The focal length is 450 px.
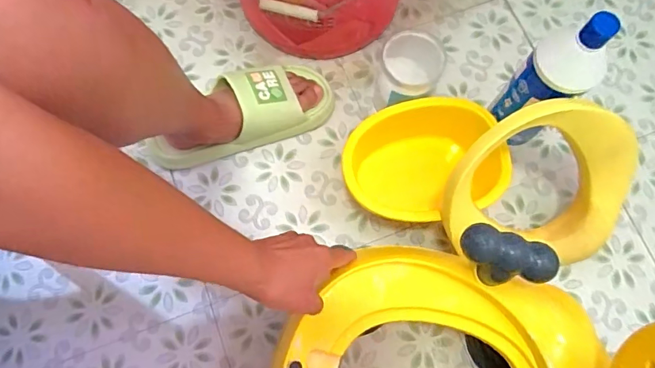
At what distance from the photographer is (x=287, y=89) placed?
0.639 m

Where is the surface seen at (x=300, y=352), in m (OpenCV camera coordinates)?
(-0.027, 0.173, 0.465)

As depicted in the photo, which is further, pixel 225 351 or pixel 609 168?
pixel 225 351

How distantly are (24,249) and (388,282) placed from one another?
340 mm

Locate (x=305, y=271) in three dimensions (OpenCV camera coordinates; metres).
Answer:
(-0.020, 0.079, 0.411)

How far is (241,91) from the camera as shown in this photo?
619mm

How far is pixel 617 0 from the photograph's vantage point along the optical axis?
2.439 feet

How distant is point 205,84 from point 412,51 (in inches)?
12.67

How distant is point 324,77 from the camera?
701 mm

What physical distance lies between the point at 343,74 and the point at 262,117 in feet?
0.577

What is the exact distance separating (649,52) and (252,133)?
65.8 cm

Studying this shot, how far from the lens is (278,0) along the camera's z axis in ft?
1.911

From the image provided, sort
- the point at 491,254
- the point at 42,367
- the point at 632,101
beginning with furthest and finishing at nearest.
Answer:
the point at 632,101, the point at 42,367, the point at 491,254

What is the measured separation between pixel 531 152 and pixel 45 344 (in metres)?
0.741

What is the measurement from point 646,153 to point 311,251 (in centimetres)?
57.9

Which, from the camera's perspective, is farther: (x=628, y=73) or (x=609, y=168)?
(x=628, y=73)

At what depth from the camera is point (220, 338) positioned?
1.994ft

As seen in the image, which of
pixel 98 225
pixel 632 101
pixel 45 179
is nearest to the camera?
pixel 45 179

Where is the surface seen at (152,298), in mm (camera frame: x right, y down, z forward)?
(-241, 158, 626)

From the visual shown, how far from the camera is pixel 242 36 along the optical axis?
73.3cm

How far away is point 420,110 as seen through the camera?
0.611 meters

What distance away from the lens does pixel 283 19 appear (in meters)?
0.611

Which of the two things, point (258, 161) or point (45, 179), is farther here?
point (258, 161)
